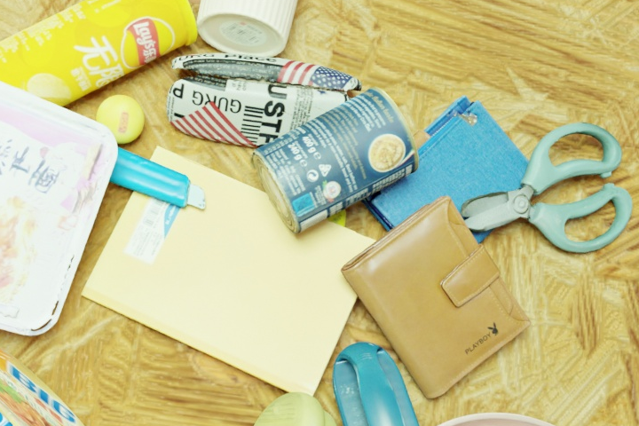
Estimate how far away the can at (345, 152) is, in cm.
63.9
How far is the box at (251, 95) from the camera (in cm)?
69.2
